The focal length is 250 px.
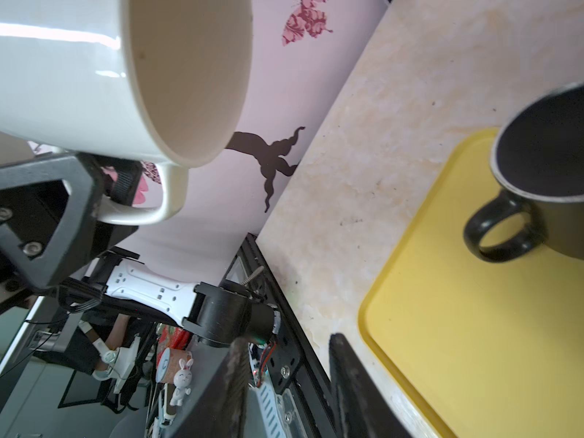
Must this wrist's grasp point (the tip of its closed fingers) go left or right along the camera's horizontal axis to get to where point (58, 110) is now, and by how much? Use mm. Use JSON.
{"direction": "left", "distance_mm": 69}

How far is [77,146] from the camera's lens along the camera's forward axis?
88 mm

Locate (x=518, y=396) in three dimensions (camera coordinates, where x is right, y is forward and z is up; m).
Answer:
(0.169, 0.193, -0.124)

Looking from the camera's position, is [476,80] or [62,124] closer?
[62,124]

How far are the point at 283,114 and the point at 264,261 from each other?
0.370 meters

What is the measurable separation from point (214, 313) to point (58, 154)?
0.995 feet

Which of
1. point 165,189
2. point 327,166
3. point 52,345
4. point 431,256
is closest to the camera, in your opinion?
point 165,189

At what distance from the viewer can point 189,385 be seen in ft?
2.036

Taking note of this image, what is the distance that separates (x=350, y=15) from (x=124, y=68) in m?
0.762

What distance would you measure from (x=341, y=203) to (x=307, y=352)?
9.20 inches

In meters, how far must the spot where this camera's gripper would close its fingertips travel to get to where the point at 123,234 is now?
0.136

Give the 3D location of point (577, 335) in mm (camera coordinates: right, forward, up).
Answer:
(202, 182, -77)

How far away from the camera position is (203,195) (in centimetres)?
64.9

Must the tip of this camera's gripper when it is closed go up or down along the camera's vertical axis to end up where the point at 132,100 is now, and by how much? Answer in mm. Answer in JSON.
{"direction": "up", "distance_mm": 78}

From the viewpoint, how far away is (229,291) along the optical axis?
0.417 meters

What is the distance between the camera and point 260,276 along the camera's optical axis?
0.547 metres

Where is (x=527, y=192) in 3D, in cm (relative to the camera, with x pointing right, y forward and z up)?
(14.6, 15.4, 1.6)

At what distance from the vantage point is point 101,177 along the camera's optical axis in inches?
4.34

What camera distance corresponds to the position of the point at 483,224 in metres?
0.181

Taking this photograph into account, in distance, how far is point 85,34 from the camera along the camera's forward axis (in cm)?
6.0

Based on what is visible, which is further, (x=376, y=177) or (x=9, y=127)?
(x=376, y=177)

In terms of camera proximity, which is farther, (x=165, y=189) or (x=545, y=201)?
(x=545, y=201)

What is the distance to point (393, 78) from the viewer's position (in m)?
0.466

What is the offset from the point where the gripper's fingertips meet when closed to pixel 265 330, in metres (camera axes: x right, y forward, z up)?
(-0.042, 0.321, -0.127)

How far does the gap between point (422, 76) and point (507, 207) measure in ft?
1.074

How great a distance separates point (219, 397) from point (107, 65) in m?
0.087

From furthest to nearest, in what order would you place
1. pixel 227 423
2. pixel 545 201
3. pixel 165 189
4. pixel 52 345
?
pixel 52 345 → pixel 545 201 → pixel 165 189 → pixel 227 423
